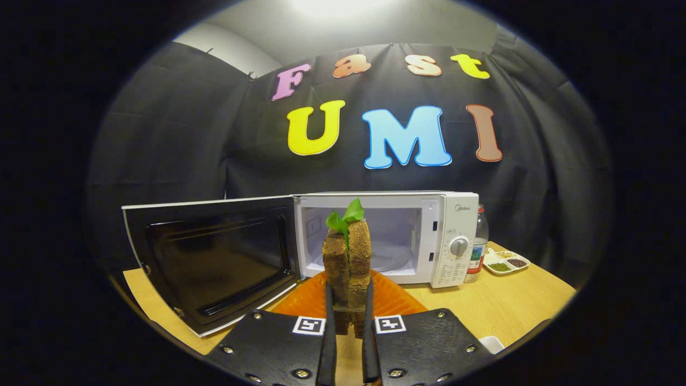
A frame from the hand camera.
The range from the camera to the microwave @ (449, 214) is 10.8 inches.
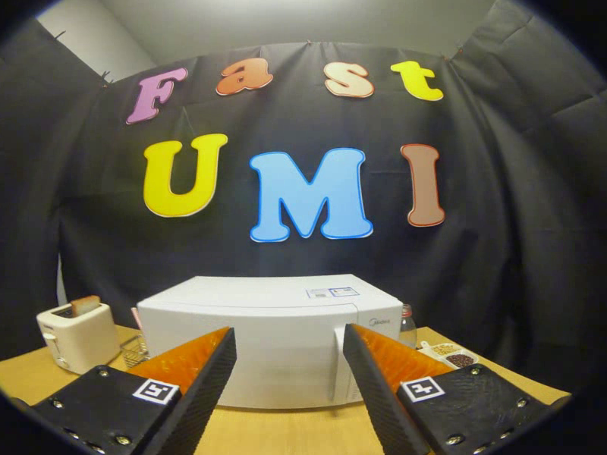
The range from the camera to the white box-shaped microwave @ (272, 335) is 12.3 inches.
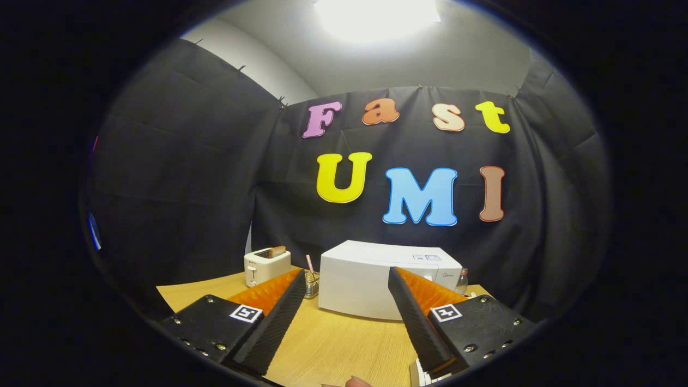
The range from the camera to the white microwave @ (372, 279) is 16.5 inches.
